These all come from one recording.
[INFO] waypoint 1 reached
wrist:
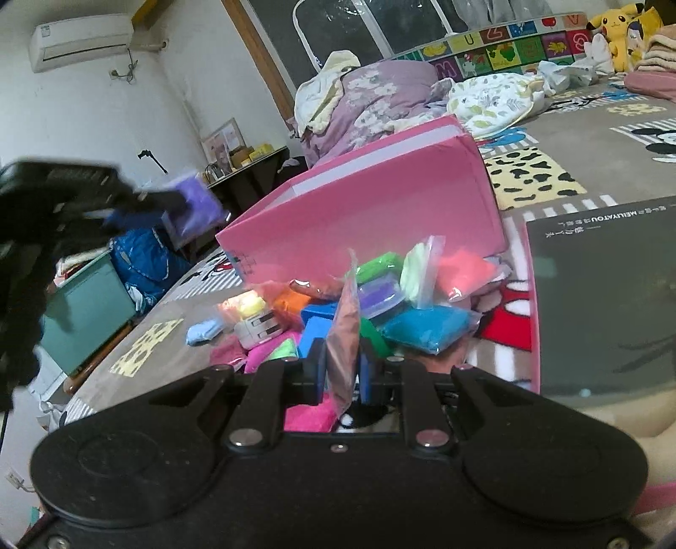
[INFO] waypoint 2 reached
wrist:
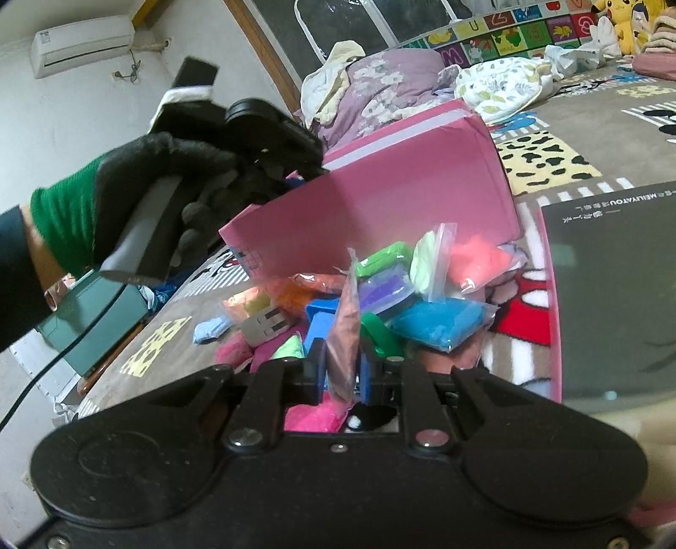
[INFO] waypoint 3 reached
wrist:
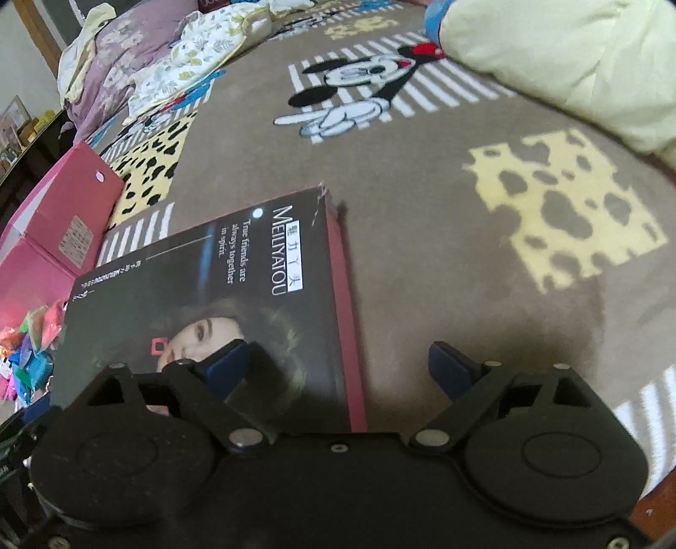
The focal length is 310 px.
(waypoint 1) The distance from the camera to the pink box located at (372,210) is 25.3 centimeters.
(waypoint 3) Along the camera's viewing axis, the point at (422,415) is 13.6 centimeters out.
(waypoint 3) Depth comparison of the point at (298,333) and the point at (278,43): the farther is the point at (278,43).
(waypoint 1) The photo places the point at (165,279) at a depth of 120.8 centimeters.
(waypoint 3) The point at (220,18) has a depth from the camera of 59.0 centimeters.
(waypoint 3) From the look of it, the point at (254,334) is 15.4 centimeters from the camera.
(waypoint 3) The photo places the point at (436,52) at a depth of 34.0 centimeters.
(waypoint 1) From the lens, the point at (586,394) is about 8.9 centimeters away.
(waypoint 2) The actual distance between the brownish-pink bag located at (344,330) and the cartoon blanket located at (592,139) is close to 43.5 centimeters.
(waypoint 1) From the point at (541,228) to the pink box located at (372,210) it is 13.5 centimeters.
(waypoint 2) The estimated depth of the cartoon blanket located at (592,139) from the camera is 29.7 centimeters.
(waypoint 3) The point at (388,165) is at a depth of 23.6 centimeters.
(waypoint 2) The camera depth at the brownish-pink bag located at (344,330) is 12.6 centimeters.
